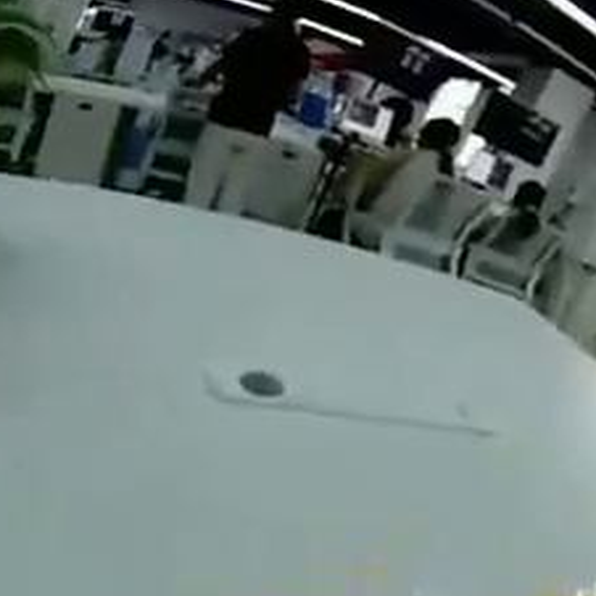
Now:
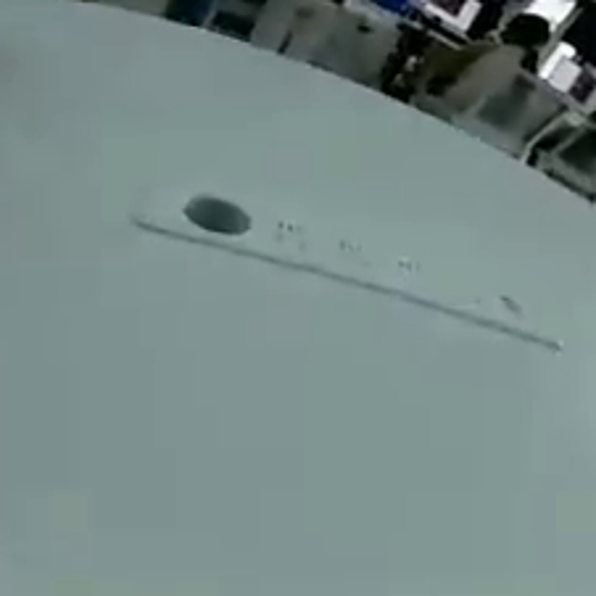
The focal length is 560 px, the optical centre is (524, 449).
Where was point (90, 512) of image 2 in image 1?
[261, 559]
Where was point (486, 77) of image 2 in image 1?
[409, 187]
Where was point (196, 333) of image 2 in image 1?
[280, 462]
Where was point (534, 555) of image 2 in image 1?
[499, 560]
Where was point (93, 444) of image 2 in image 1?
[249, 527]
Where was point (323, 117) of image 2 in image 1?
[294, 279]
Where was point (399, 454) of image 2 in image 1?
[412, 515]
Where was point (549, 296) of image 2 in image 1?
[490, 397]
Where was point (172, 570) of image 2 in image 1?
[311, 581]
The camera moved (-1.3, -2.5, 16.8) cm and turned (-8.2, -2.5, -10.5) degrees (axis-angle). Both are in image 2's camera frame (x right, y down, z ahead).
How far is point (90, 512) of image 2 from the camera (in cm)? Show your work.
Same point in image 1: (261, 559)
Lens distortion: too large to triangulate
Depth ≈ 12.6 cm
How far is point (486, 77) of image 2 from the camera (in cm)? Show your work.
Same point in image 1: (409, 187)
Lens distortion: too large to triangulate
Depth ≈ 199.6 cm
